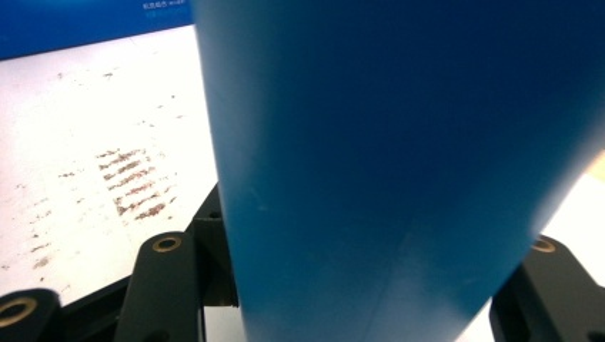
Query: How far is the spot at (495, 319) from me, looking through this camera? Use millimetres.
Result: 72 millimeters
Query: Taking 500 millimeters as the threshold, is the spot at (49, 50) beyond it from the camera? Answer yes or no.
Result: no
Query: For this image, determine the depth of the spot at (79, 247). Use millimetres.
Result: 161 millimeters
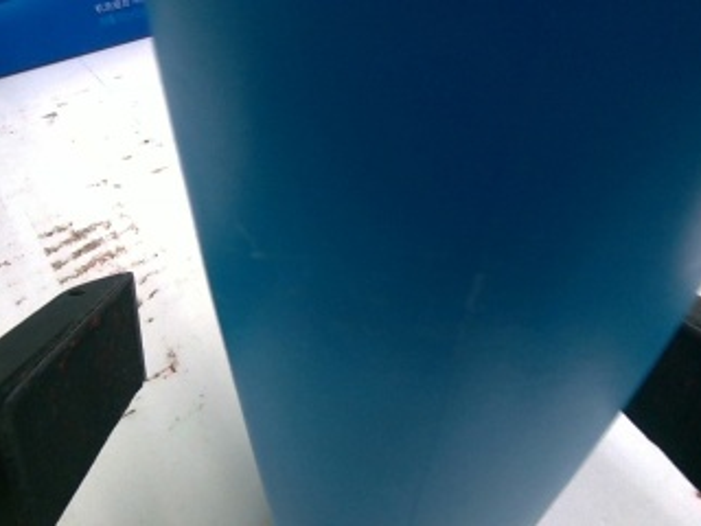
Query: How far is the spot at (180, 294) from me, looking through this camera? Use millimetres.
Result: 189 millimeters
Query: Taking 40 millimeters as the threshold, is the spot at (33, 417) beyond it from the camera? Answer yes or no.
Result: yes
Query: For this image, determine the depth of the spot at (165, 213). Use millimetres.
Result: 223 millimeters
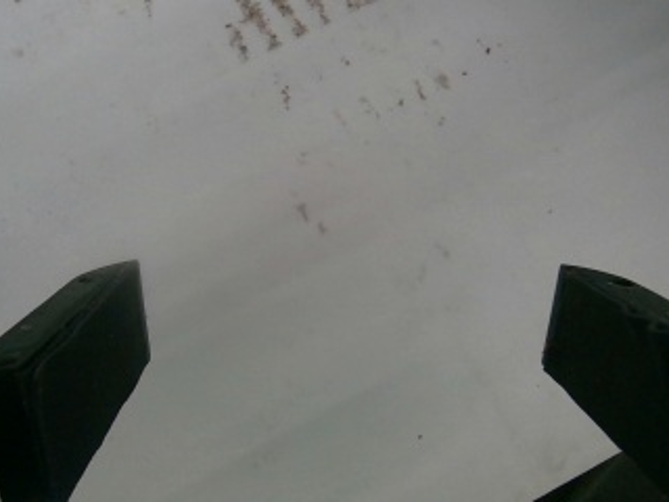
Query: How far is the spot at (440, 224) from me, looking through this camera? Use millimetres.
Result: 191 millimeters
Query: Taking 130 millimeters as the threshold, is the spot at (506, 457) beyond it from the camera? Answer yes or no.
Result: yes
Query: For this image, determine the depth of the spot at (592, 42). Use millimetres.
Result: 196 millimeters
